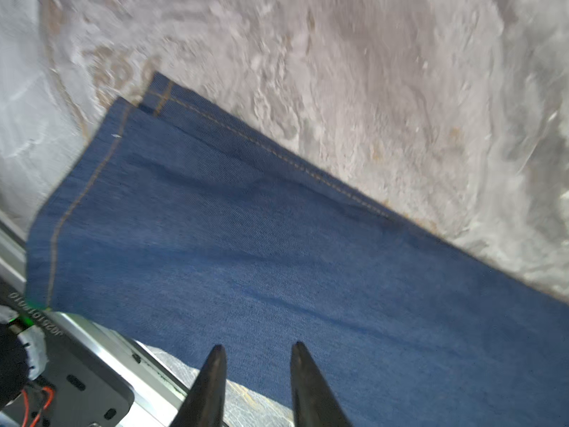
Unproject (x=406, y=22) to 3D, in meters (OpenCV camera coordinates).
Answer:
(0.084, -0.125, 0.183)

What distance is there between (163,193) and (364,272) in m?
0.16

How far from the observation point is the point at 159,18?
0.15m

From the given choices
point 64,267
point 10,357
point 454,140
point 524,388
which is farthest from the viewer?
point 524,388

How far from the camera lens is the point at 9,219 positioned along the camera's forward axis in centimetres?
14.7

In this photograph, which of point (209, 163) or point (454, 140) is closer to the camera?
point (209, 163)

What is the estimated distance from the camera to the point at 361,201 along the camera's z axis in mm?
190

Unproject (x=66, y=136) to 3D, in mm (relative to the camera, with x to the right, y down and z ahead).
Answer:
(-150, -49, 149)

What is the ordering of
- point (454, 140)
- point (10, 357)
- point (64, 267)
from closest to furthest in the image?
point (10, 357), point (64, 267), point (454, 140)

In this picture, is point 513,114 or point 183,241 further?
point 513,114

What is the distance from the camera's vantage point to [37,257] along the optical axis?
0.479ft

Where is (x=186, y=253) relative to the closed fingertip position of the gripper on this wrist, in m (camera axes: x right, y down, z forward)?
(-0.058, -0.027, 0.070)

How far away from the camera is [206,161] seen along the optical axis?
16.5 centimetres

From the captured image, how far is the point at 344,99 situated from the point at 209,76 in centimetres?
9.7

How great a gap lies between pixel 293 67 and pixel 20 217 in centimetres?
21.7

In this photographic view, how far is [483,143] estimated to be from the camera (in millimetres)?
205

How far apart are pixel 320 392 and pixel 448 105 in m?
0.21

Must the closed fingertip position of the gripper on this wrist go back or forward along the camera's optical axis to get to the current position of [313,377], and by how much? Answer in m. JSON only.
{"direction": "back", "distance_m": 0.018}

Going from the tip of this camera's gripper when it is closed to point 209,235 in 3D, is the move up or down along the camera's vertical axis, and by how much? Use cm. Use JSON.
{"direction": "up", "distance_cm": 3.9}

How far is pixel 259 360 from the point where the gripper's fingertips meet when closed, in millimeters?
110

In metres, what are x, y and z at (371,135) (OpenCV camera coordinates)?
(0.063, -0.054, 0.188)

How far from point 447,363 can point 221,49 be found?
29.0cm

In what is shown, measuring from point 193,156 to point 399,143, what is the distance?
15.3cm

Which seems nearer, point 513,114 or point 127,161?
point 127,161

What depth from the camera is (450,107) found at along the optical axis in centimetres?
19.6

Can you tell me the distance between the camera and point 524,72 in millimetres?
204

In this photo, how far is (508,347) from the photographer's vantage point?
21.9 centimetres
